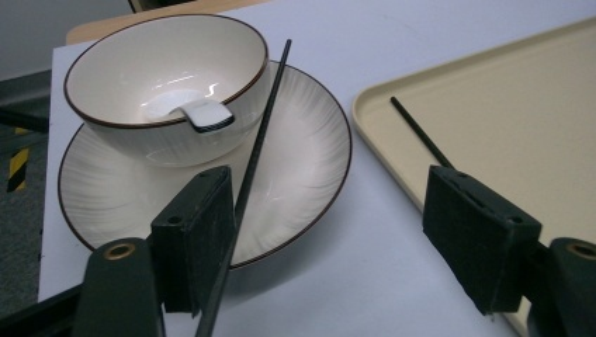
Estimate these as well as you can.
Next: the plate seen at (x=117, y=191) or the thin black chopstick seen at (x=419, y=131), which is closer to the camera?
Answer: plate
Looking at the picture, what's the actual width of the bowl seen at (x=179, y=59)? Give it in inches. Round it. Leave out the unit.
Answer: 4
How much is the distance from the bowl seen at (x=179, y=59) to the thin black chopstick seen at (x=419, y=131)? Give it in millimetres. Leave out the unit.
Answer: 185
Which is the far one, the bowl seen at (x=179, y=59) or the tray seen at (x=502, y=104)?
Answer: tray
